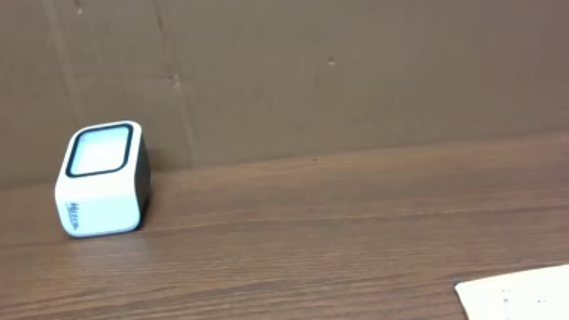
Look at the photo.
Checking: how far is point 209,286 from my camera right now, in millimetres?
Approx. 407mm

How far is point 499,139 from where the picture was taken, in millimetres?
Approx. 613mm

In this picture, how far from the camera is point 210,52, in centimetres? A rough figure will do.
Approx. 59cm

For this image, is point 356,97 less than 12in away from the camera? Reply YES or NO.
NO

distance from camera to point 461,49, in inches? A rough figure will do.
Approx. 23in

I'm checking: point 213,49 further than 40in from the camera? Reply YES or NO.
NO

